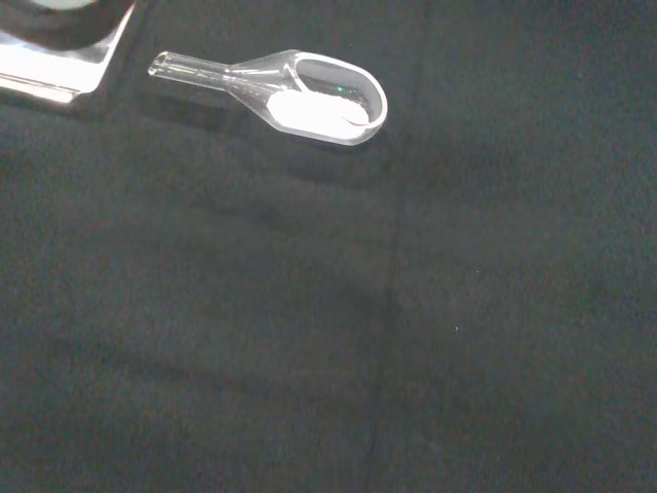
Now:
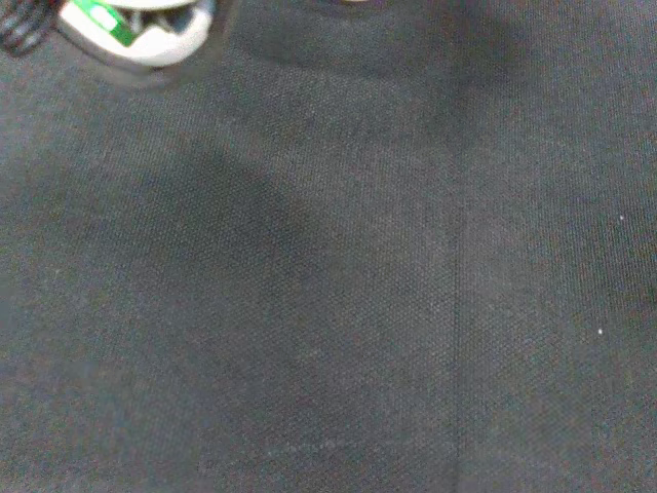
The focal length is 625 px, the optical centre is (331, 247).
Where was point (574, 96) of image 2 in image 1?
[467, 196]
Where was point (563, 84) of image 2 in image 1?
[461, 189]
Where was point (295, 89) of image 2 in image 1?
[316, 186]
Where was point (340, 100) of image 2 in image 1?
[340, 193]
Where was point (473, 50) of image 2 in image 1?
[415, 167]
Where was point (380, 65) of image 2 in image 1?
[363, 173]
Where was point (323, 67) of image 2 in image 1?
[332, 174]
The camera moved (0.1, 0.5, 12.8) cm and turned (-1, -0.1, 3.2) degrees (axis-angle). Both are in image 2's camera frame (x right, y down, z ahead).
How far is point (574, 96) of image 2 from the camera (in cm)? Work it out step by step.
Match in image 1: (467, 196)
Lens distortion: small
With the camera's turn undone = (467, 196) rotated by (1, 0.1, -3.2) degrees = (465, 177)
Shift in x = 465 - 574 = -109 px
Pixels from centre = 465 - 331 = 134 px
Depth = (focal length × move right - pixels from centre × move ahead) / shift = (625 × 0.1 - 134 × 12.8) / (-109) = (62.5 - 1715.2) / (-109) = -1652.7 / (-109) = 15.2 cm
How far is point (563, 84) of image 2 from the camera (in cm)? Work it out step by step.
Match in image 1: (461, 189)
Lens distortion: small
With the camera's turn undone = (461, 189) rotated by (1, 0.1, -3.2) degrees = (459, 171)
Shift in x = 459 - 563 = -104 px
Pixels from centre = 459 - 331 = 128 px
Depth = (focal length × move right - pixels from centre × move ahead) / shift = (625 × 0.1 - 128 × 12.8) / (-104) = (62.5 - 1638.4) / (-104) = -1575.9 / (-104) = 15.2 cm
